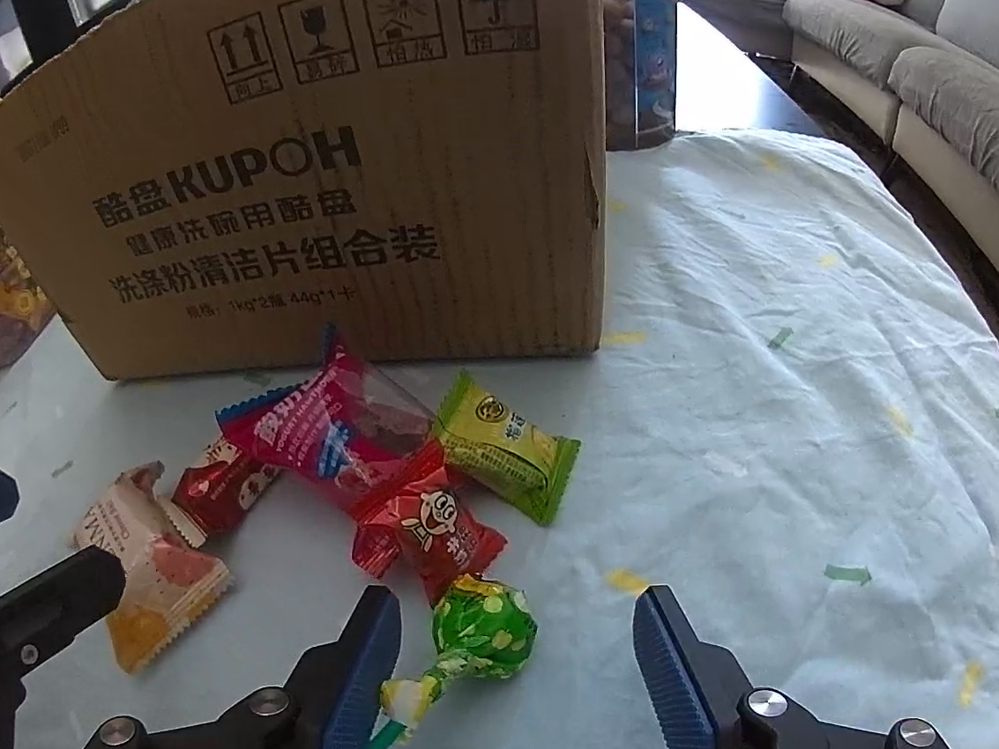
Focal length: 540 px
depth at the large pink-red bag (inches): 5.5
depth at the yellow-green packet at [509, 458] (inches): 5.8
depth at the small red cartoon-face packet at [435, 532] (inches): 4.9
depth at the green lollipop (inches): 4.6
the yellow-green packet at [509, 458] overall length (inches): 1.7
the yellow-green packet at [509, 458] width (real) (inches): 0.9
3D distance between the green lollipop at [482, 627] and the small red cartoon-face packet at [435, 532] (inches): 1.0
